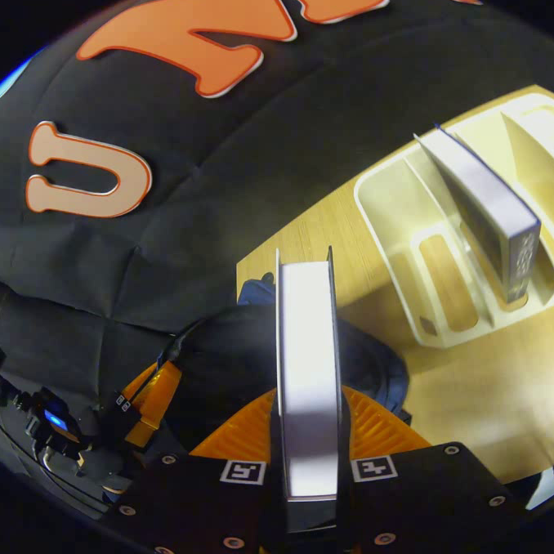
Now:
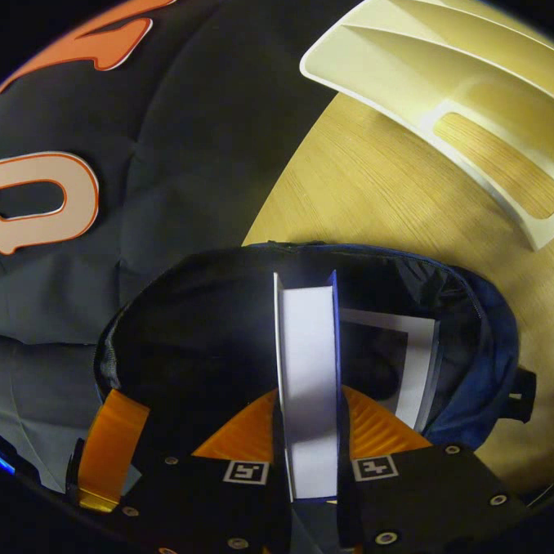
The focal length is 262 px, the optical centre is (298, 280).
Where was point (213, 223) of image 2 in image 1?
[224, 239]
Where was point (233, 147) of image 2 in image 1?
[267, 192]
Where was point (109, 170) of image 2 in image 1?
[165, 179]
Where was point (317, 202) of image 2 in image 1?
[313, 254]
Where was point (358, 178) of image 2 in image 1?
[349, 250]
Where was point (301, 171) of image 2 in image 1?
[310, 223]
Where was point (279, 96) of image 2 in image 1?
[321, 166]
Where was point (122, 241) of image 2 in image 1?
[146, 233]
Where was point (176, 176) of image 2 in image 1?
[215, 200]
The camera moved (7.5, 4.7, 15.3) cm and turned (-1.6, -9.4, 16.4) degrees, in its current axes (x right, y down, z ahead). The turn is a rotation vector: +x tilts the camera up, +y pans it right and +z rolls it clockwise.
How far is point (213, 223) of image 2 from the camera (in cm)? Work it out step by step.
Same point in image 1: (224, 239)
Lens distortion: too large to triangulate
Estimated depth ≈ 56.8 cm
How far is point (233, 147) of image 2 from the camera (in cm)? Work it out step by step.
Same point in image 1: (267, 192)
Lens distortion: too large to triangulate
Estimated depth ≈ 39.9 cm
